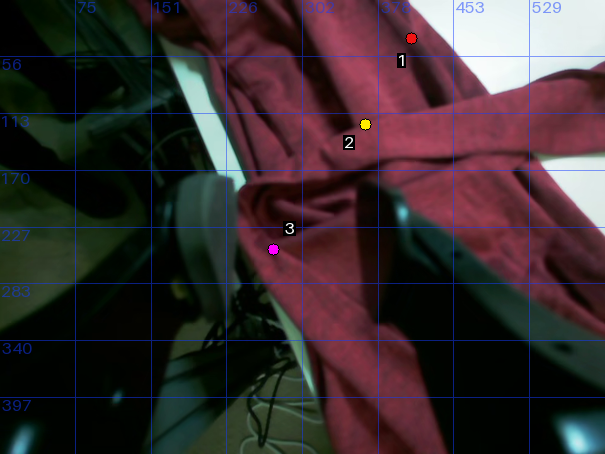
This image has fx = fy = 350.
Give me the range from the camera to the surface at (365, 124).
Approximately 203 millimetres.
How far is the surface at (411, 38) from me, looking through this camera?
Approximately 220 millimetres.
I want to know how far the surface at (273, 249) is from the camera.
Approximately 188 millimetres.
